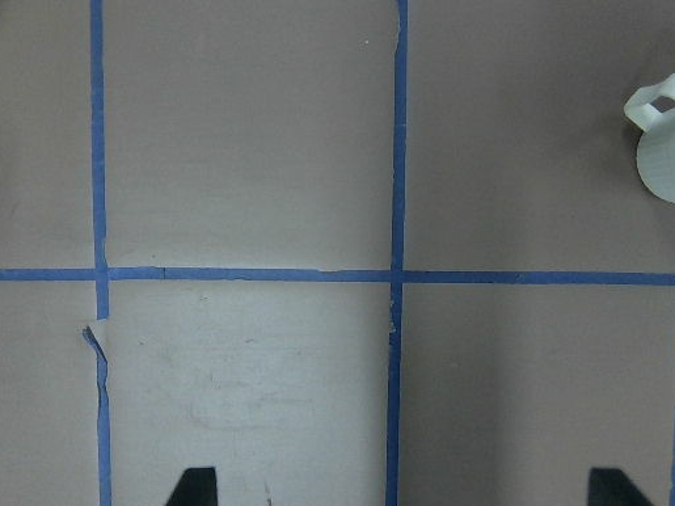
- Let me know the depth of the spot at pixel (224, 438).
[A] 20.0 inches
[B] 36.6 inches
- A
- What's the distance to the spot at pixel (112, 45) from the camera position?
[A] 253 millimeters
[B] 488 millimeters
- B
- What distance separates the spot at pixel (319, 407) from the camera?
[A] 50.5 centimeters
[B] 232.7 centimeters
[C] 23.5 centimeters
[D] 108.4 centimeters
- A
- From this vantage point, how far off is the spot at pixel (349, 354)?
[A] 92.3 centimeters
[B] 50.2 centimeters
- B
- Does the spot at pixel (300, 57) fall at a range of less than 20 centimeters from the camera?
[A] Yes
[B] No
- B
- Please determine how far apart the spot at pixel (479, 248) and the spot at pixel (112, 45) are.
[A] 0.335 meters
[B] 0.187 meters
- A
